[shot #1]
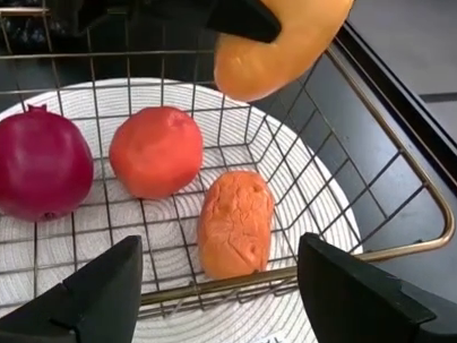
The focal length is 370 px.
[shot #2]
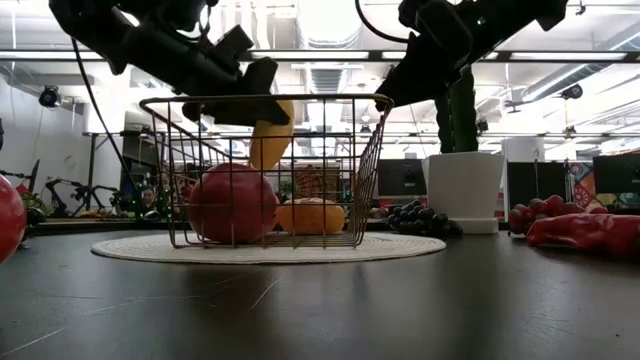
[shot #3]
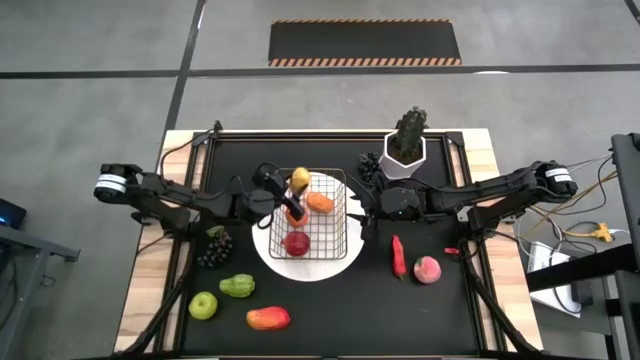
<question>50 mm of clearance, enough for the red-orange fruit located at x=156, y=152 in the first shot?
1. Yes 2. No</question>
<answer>2</answer>
